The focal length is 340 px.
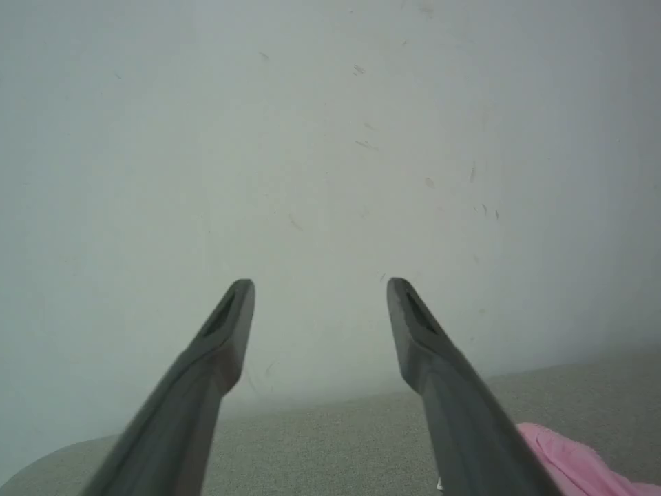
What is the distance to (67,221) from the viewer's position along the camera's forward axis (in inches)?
18.10

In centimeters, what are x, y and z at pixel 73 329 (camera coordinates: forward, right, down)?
(51.0, -39.3, 12.5)

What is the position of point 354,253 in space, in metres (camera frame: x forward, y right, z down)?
(0.497, 0.036, 0.007)

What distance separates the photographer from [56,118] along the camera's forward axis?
0.424 metres

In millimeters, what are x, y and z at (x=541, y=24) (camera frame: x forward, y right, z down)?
(408, 273, -289)

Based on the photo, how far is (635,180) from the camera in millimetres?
473

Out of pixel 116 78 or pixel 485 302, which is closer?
pixel 116 78

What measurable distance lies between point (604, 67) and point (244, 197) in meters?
0.520

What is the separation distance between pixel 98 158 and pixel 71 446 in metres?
0.395

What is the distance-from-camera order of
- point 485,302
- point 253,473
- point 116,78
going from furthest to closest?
point 485,302 > point 116,78 > point 253,473

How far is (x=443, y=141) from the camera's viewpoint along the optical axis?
45.0 centimetres

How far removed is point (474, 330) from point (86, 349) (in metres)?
0.622

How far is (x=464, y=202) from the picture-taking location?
1.565 ft

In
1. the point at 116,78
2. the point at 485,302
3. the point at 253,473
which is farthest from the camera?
the point at 485,302

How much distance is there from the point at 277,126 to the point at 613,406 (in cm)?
50.0

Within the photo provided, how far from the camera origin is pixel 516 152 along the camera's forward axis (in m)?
0.457

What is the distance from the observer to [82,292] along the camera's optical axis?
49.2 cm

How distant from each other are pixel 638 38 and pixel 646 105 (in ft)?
0.296

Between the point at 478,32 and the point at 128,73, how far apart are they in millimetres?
450

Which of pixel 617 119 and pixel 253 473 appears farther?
pixel 617 119

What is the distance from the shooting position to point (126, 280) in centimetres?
49.2

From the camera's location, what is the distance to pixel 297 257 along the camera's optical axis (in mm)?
496
